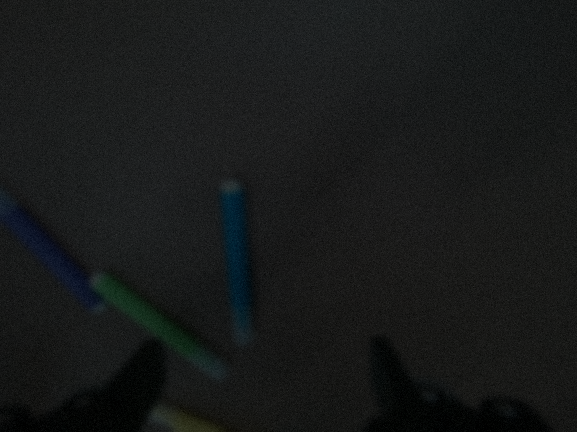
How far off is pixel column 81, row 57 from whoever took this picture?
Its depth is about 227 mm.

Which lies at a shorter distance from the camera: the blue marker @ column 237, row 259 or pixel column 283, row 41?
Pixel column 283, row 41.

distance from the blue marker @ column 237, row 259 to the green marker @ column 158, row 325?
That's roughly 87 mm.

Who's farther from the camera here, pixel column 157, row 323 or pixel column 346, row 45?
Farther: pixel column 157, row 323

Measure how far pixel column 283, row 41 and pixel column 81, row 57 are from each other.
My estimate is 133 mm.

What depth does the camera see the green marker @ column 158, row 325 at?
Around 275 mm.

